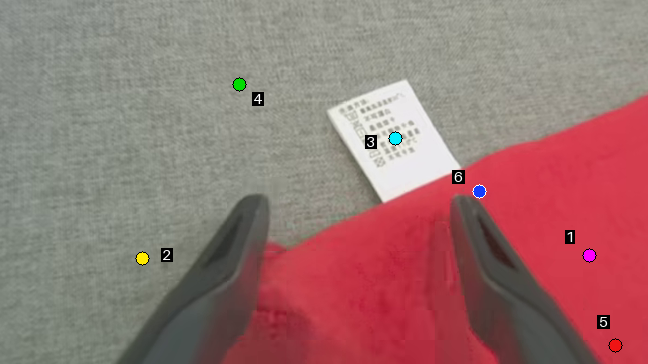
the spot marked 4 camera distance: 12.0 cm.
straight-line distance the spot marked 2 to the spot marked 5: 11.6 cm.
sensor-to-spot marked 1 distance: 11.6 cm.
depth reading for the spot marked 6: 11.9 cm.
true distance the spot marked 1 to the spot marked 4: 10.3 cm.
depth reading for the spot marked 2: 10.3 cm.
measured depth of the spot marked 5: 10.8 cm.
